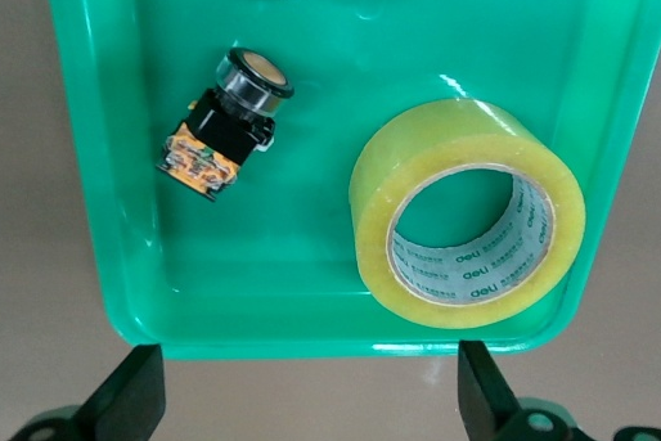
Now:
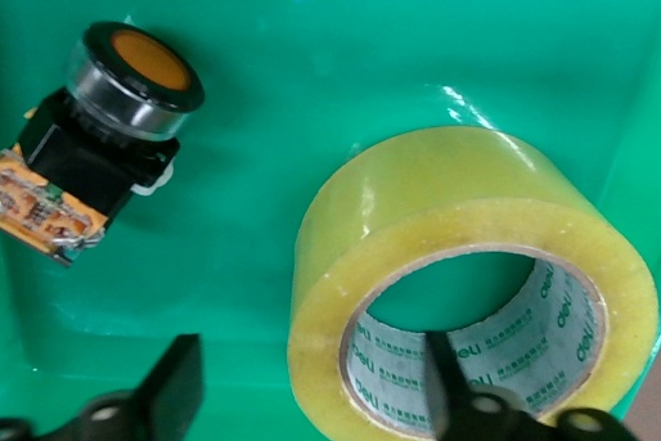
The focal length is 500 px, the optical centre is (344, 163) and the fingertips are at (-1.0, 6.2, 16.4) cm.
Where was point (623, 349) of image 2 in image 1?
[565, 230]
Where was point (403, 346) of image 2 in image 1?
[426, 255]
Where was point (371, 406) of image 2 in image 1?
[408, 282]
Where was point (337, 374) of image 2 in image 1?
[387, 258]
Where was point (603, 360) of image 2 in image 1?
[554, 239]
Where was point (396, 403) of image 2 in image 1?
[424, 284]
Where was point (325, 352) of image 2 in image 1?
[379, 241]
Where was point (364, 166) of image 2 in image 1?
[393, 127]
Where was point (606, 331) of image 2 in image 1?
[553, 218]
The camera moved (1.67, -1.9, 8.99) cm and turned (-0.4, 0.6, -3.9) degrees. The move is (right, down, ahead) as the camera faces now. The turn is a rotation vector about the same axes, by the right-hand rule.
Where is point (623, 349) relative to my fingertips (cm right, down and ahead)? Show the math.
Same point in image 1: (565, 230)
Lens distortion: small
Without the rotation = (565, 230) rotated by (0.4, -0.6, 3.9) degrees = (554, 241)
Disparity in y = 241 - 349 = -108 px
Pixels from centre = 241 - 163 = 78 px
Depth = (focal length * move down - pixels from centre * move ahead) / disparity = (500 * (-1.9) - 78 * 8.99) / (-108) = (-950 - 701.22) / (-108) = -1651.22 / (-108) = 15.3 cm
Right of the camera = (x - centre x) * depth / focal length = (623 - 344) * 15.3 / 500 = 8.5 cm
Down from the camera = (y - centre y) * depth / focal length = (349 - 163) * 15.3 / 500 = 5.7 cm
Offset = (right, down, depth) - fingertips = (8.5, 5.7, 15.3) - (-1.0, 6.2, 16.4) = (9.5, -0.5, -1.1) cm
Would closing now pinch that exact spot? no
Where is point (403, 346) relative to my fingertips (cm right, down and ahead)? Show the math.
Same point in image 1: (426, 255)
Lens distortion: small
Without the rotation = (426, 255) rotated by (0.4, -0.6, 3.9) degrees = (414, 256)
Disparity in y = 256 - 346 = -90 px
Pixels from centre = 256 - 163 = 93 px
Depth = (focal length * move down - pixels from centre * move ahead) / disparity = (500 * (-1.9) - 93 * 8.99) / (-90) = (-950 - 836.07) / (-90) = -1786.07 / (-90) = 19.8 cm
Right of the camera = (x - centre x) * depth / focal length = (403 - 344) * 19.8 / 500 = 2.3 cm
Down from the camera = (y - centre y) * depth / focal length = (346 - 163) * 19.8 / 500 = 7.2 cm
Offset = (right, down, depth) - fingertips = (2.3, 7.2, 19.8) - (-1.0, 6.2, 16.4) = (3.3, 1.0, 3.4) cm
Would closing now pinch that exact spot? no
